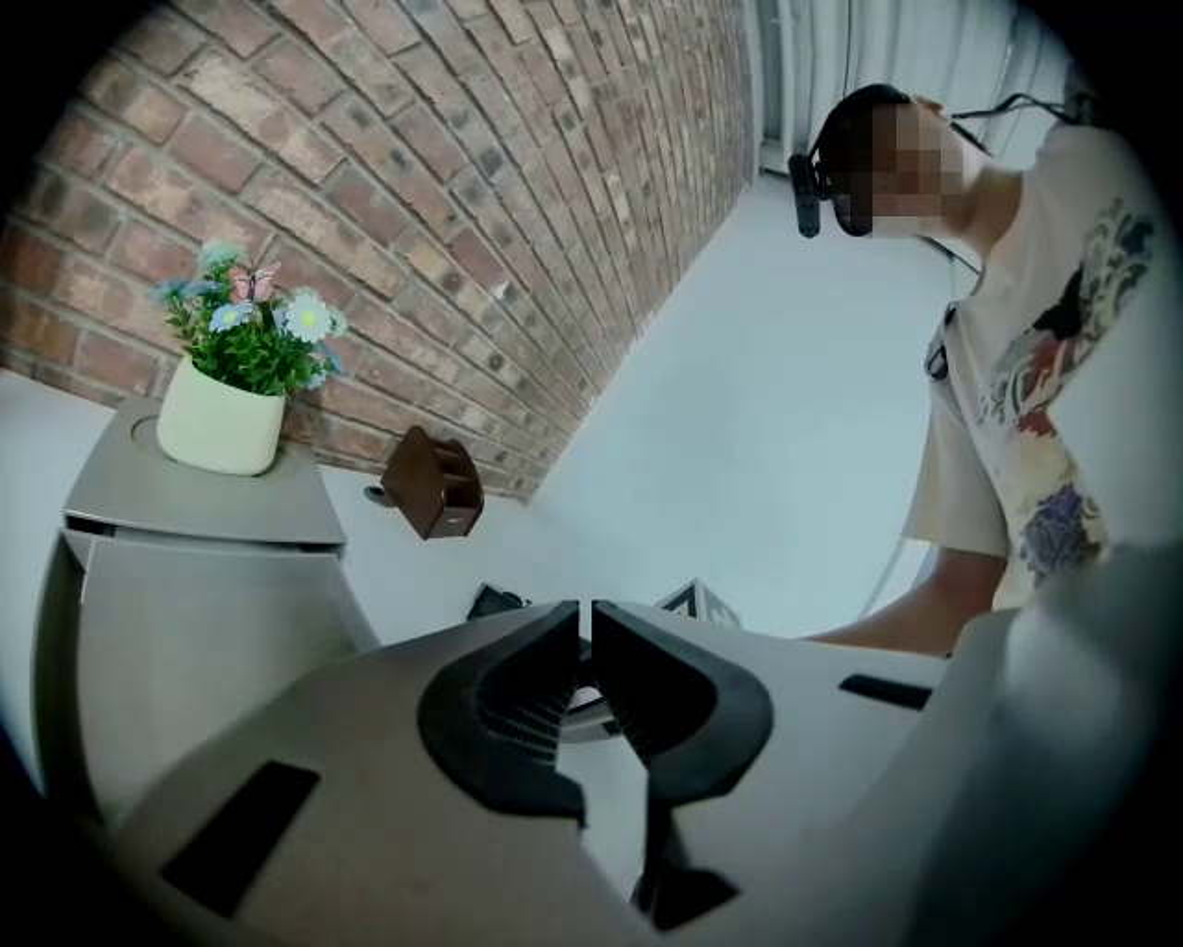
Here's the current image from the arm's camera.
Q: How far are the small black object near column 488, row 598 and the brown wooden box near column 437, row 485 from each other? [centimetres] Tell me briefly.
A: Estimated: 18.0 centimeters.
